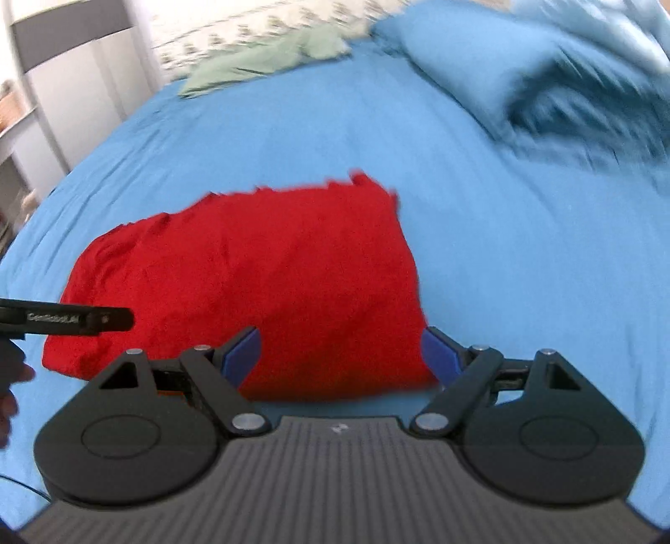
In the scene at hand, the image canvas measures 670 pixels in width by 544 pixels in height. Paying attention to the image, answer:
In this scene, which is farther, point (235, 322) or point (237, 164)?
point (237, 164)

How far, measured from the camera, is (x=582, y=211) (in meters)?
0.28

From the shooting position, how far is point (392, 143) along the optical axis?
42.4cm

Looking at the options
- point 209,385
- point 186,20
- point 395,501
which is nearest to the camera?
point 395,501

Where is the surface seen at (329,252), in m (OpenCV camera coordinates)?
(-0.009, -0.009, 0.293)

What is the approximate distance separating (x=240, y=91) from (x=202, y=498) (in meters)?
1.01

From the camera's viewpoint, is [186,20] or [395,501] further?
[186,20]

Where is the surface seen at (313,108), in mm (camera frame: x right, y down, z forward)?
(-51, -315, 583)

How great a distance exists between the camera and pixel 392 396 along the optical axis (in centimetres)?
19.9

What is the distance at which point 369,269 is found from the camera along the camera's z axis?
27.3 cm

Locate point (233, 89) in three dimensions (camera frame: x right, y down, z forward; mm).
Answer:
(-351, -575, 881)

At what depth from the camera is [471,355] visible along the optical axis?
9.2cm

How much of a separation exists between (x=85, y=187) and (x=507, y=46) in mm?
937

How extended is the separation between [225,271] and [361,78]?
652 millimetres

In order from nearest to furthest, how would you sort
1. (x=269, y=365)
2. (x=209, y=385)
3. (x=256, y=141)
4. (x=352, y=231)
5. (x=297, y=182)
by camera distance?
(x=209, y=385), (x=269, y=365), (x=352, y=231), (x=297, y=182), (x=256, y=141)

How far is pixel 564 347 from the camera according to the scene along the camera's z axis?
0.19 m

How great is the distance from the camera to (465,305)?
0.23 metres

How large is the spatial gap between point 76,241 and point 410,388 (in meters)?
0.60

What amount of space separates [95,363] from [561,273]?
47.1 centimetres

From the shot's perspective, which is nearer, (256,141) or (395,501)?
(395,501)

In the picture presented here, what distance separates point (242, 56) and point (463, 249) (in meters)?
1.10

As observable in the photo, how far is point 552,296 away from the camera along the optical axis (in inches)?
8.76

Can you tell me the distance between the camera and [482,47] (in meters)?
0.34
